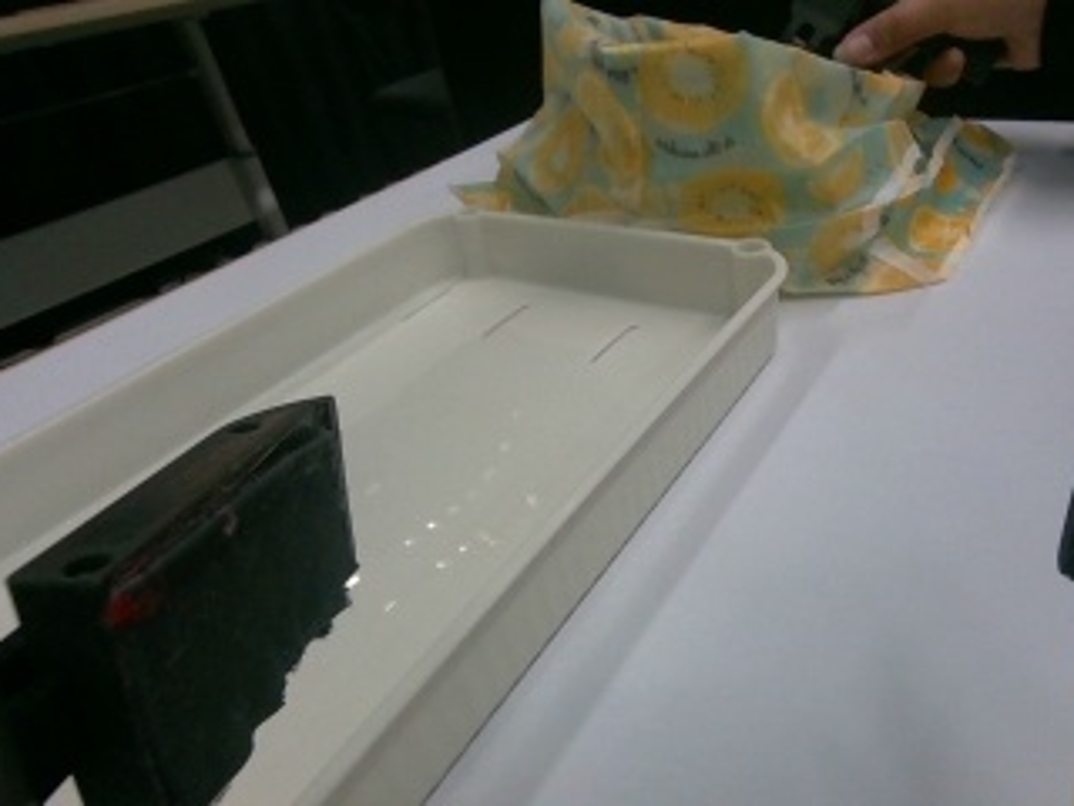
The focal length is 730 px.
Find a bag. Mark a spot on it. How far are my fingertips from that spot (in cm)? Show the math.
Where the fingertips would meet: at (699, 451), depth: about 11.4 cm
Bag: at (716, 136), depth: about 31.2 cm
Forward = object depth - fingertip depth = 31.2 - 11.4 = 19.8 cm
Right of the fingertips: about 2.4 cm
Down from the fingertips: about -12.2 cm
Straight-line distance = sqrt(forward^2 + right^2 + down^2) = sqrt(19.8^2 + 2.4^2 + (-12.2)^2) = 23.4 cm
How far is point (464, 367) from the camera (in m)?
0.330
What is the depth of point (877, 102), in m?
0.340
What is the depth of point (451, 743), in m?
0.173
